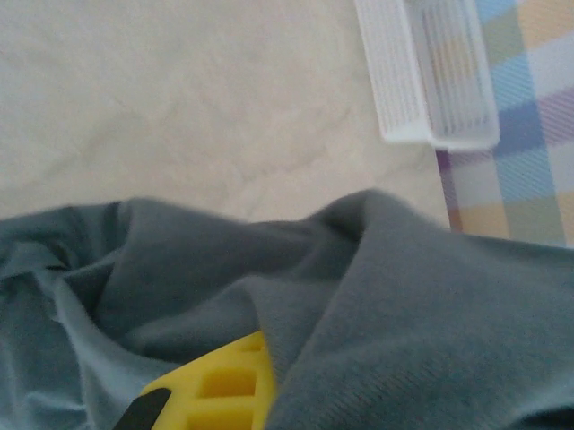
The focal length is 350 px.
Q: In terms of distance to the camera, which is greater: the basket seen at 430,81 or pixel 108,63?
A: the basket seen at 430,81
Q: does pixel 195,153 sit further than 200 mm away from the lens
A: yep
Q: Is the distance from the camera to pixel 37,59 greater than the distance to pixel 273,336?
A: yep
